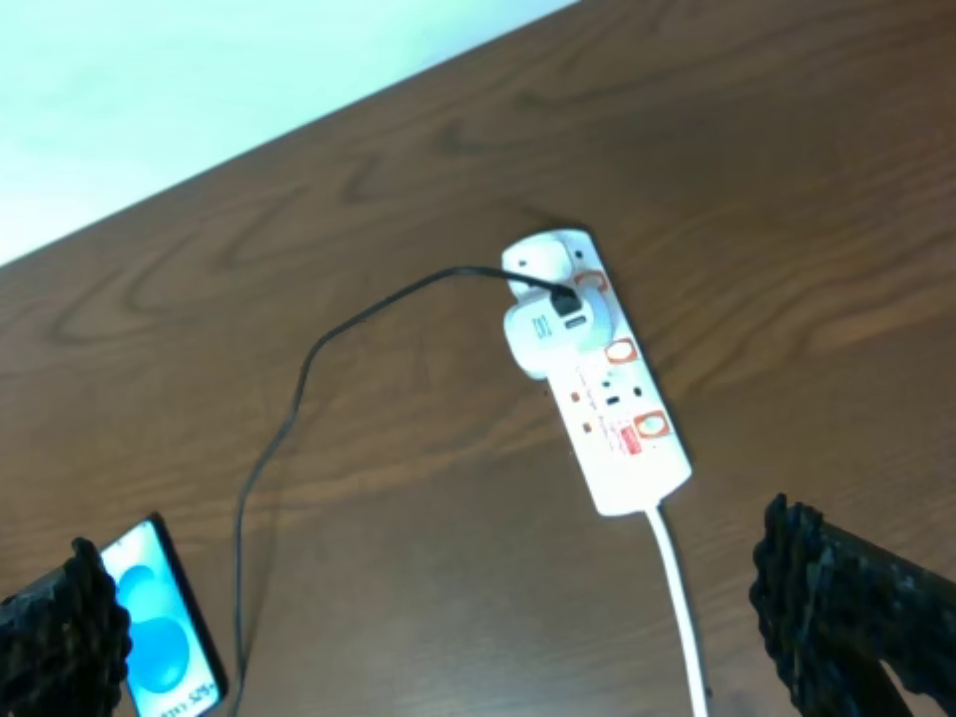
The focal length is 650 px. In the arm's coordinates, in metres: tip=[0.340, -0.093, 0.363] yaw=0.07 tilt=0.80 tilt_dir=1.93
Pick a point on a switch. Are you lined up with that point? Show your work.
Switch: at (650, 427)
Spot straight below the gripper: (576, 583)
Error right in the picture ≈ 0.056 m
Error up in the picture ≈ 0.098 m
Picture right, in the arm's axes = (cos(yaw), sin(yaw)) = (cos(0.07), sin(0.07)) = (0.998, 0.070)
Picture up, in the arm's axes = (-sin(yaw), cos(yaw)) = (-0.070, 0.998)
Move = error right * picture right + error up * picture up = 0.056 * (0.998, 0.070) + 0.098 * (-0.070, 0.998) = (0.049, 0.102) m
New position = tip + move = (0.340, -0.093) + (0.049, 0.102) = (0.389, 0.009) m
Length of the move = sqrt(0.049^2 + 0.102^2) = 0.113 m
Lined up (within 0.02 m)? 0.113 >= 0.02, so no
